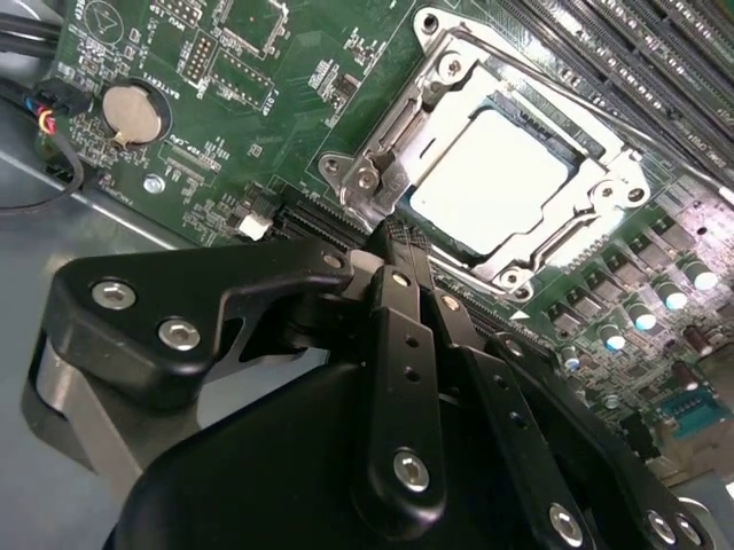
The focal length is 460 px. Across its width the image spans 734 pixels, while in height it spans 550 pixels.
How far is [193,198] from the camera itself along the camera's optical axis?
6.98 inches

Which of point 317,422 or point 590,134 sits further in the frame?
point 590,134

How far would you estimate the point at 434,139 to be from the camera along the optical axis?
0.15 meters

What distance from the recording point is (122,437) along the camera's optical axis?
0.207ft

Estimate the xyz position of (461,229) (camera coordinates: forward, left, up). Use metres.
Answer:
(0.166, -0.035, 0.016)

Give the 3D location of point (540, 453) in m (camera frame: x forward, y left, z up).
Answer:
(0.077, -0.030, -0.031)

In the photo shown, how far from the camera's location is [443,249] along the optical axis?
0.584 feet

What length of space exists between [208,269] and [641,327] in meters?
0.17

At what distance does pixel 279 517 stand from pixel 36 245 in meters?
0.15

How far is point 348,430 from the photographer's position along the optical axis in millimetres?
73

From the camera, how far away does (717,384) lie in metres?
0.19

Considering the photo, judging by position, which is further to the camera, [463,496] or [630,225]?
[630,225]

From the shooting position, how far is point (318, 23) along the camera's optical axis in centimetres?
13.9

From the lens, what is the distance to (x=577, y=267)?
0.18 meters

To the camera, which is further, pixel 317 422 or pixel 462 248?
pixel 462 248

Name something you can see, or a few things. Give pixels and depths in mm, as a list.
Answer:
- cover [391,172]: 157 mm
- cpu [492,172]: 153 mm

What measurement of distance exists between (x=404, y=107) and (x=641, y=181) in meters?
0.09

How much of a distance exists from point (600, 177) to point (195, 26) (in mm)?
141
